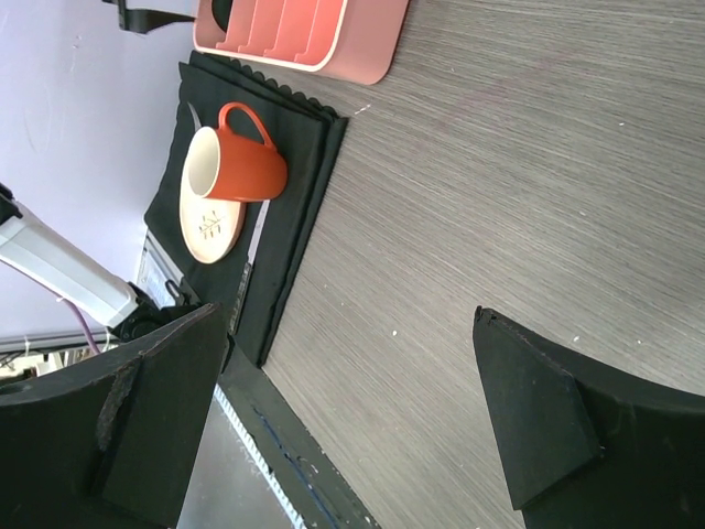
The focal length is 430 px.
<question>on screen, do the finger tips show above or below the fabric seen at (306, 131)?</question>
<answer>In the frame, the finger tips are below the fabric seen at (306, 131).</answer>
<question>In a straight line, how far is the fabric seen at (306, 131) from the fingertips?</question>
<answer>Around 15.6 inches to the fabric seen at (306, 131).</answer>
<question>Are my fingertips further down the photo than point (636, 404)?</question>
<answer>No.</answer>
